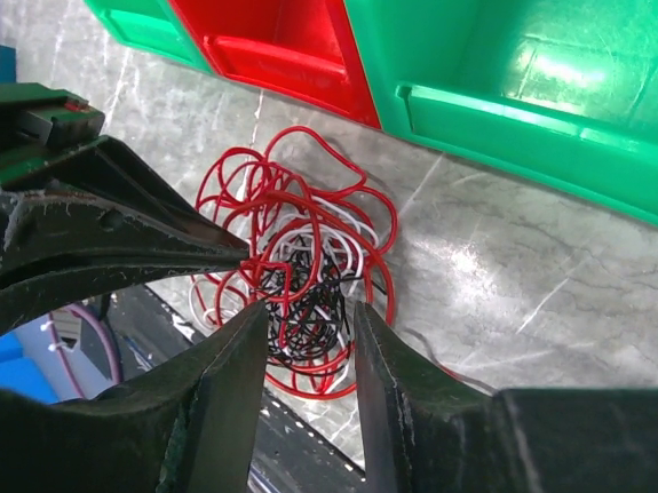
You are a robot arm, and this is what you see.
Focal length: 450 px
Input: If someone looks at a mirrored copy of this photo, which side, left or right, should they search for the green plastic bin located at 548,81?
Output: left
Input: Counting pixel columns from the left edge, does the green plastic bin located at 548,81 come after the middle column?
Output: yes
